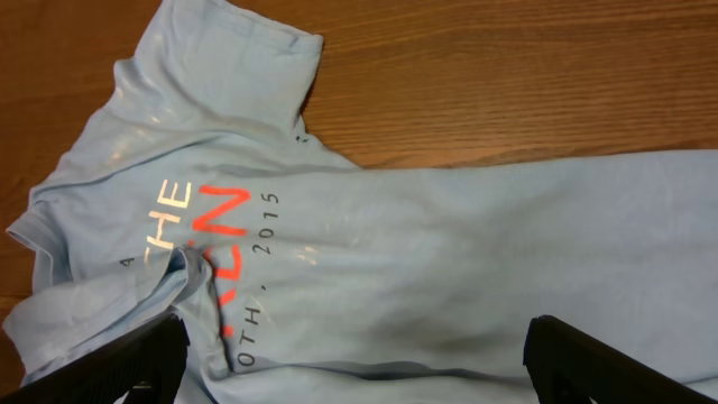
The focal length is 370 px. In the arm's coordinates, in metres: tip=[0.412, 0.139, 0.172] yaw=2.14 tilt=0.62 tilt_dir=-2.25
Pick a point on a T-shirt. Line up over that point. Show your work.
T-shirt: pixel (355, 281)
Going straight down, the gripper lands at: (409, 286)
Offset right in the image: about -0.041 m
Offset up in the image: about 0.003 m
Image right, in the arm's axes = (cos(yaw), sin(yaw)) = (cos(2.14), sin(2.14)) = (-0.539, 0.842)
Image up, in the arm's axes = (-sin(yaw), cos(yaw)) = (-0.842, -0.539)
Move = offset right * image right + offset up * image up = -0.041 * (-0.539, 0.842) + 0.003 * (-0.842, -0.539) = (0.020, -0.036) m
Target = tip + move = (0.412, 0.139) + (0.020, -0.036) = (0.432, 0.103) m
Distance to move = sqrt(0.020^2 + (-0.036)^2) = 0.041 m
Lined up to begin with (within 0.02 m)? 0.041 >= 0.02, so no
